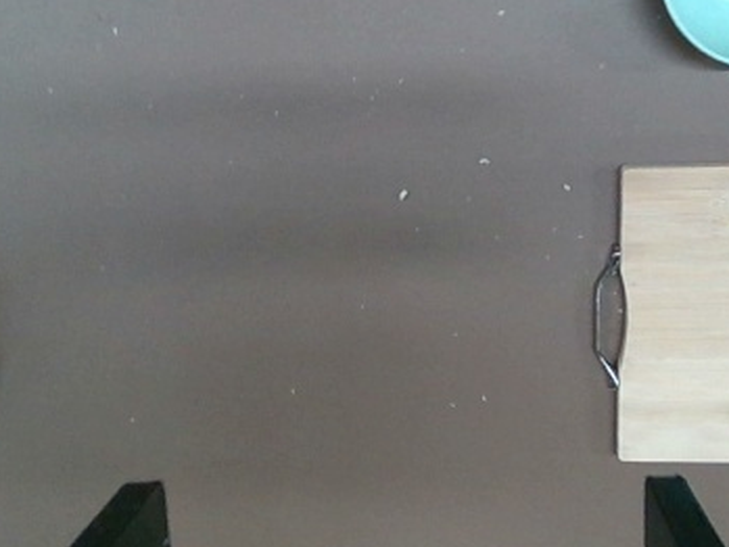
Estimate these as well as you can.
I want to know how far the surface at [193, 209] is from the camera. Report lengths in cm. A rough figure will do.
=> 65cm
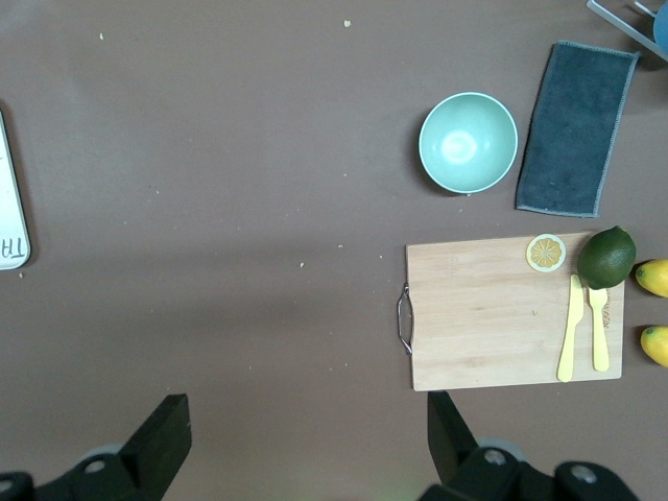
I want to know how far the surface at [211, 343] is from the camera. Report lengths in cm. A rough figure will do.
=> 65cm
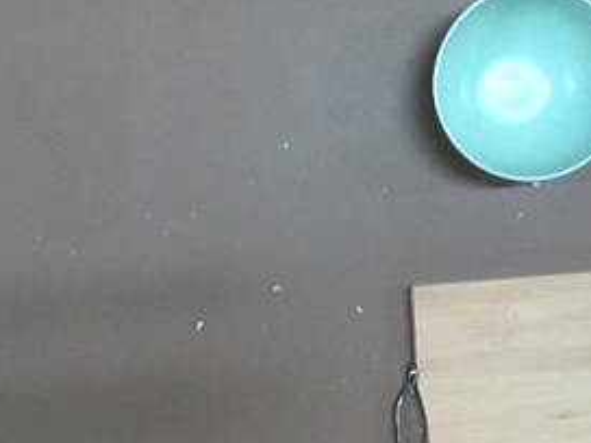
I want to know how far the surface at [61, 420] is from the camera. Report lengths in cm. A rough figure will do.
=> 65cm
